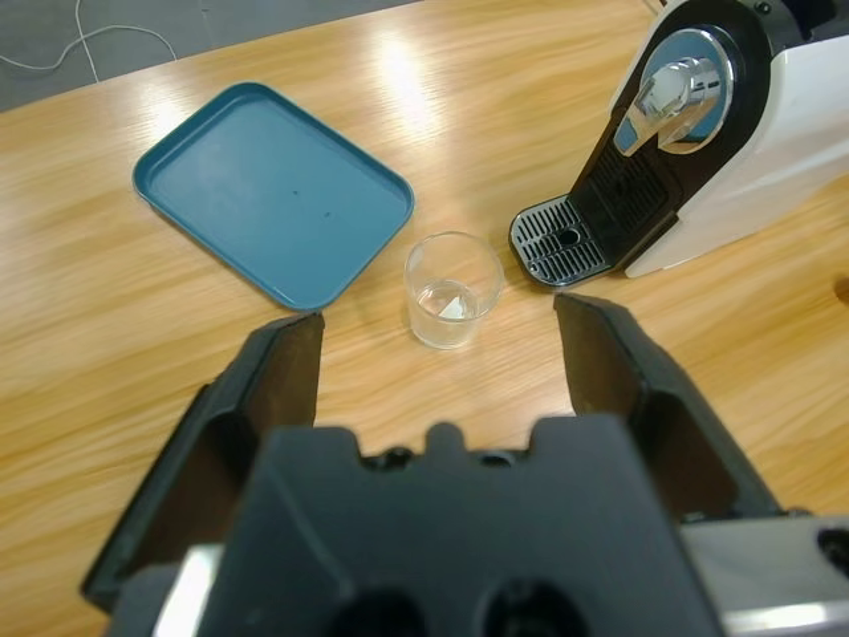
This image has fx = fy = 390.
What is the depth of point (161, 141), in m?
0.38
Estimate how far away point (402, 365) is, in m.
0.34
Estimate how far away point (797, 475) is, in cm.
33.5
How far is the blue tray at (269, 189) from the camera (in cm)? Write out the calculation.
Actual size ≈ 17.3 cm
Edges: (222, 258), (323, 123)
Size in the image = √((323 − 222)² + (258 − 123)²) = 169 px
Distance from the camera = focal length × actual size / size in the image = 390 × 17.3 / 169 = 39.9 cm
